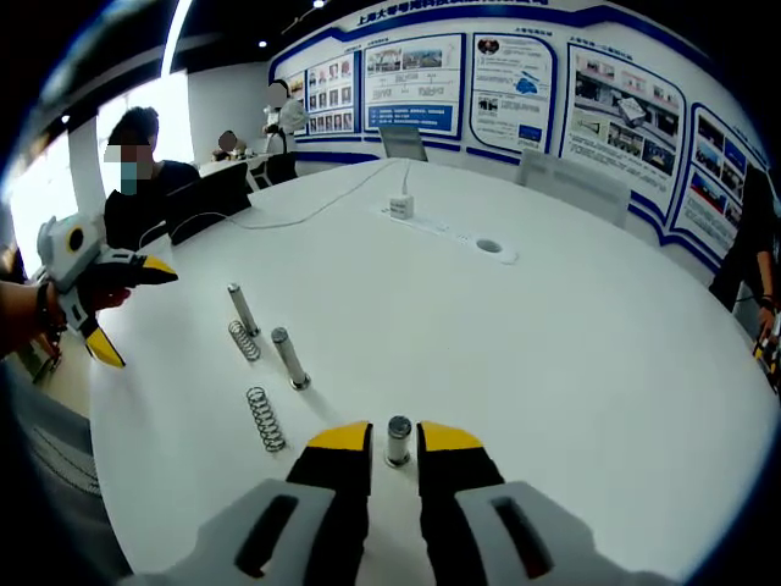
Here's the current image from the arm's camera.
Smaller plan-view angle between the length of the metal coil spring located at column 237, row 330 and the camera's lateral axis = 41 degrees
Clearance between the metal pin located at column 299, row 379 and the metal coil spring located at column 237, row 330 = 1.9 inches
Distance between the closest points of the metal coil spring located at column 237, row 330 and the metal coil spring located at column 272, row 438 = 1.2 inches
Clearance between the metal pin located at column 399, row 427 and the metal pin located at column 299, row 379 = 3.3 inches
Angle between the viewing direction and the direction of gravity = 52 degrees
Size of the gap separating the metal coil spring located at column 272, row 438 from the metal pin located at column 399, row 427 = 2.9 inches
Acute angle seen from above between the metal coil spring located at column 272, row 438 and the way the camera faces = 35 degrees
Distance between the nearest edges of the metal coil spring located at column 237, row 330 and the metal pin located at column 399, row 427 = 5.7 inches
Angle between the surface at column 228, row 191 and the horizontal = 73 degrees
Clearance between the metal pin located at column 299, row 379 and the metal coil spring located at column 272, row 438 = 0.9 inches
